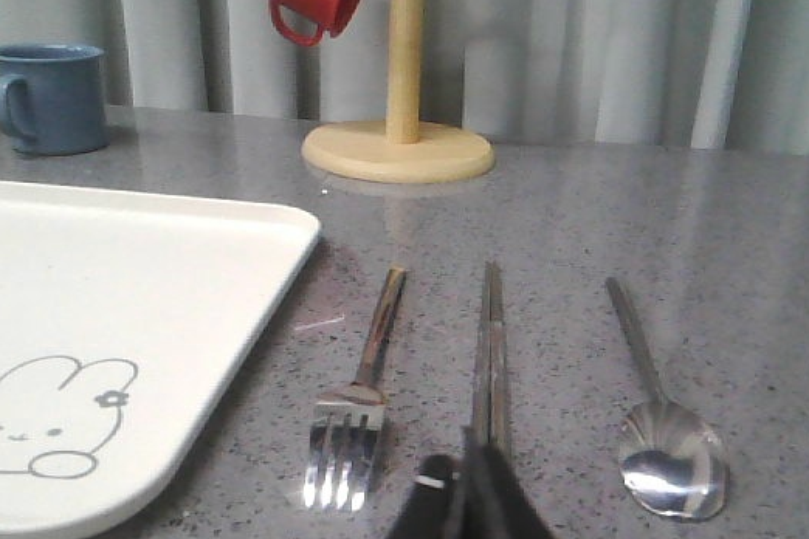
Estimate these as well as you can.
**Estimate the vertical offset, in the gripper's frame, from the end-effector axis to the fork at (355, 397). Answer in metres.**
down: 0.056 m

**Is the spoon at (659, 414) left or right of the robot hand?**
right

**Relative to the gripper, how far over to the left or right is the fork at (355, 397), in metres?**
left: 0.039 m

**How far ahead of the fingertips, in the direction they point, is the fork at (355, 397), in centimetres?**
14.4 cm

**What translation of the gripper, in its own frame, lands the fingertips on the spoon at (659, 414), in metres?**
right: 0.075 m, down: 0.072 m and forward: 0.160 m

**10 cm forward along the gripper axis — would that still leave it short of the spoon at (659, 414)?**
yes

